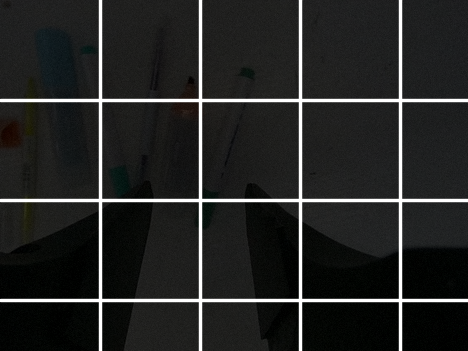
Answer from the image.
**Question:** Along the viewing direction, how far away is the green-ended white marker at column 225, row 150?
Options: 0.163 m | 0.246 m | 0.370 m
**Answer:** 0.246 m

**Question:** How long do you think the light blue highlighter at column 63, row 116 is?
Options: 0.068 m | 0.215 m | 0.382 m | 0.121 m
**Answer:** 0.121 m

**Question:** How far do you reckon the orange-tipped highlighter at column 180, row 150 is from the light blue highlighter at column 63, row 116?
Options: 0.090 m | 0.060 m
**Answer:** 0.090 m

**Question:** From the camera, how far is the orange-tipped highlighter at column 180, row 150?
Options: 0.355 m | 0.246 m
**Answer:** 0.246 m

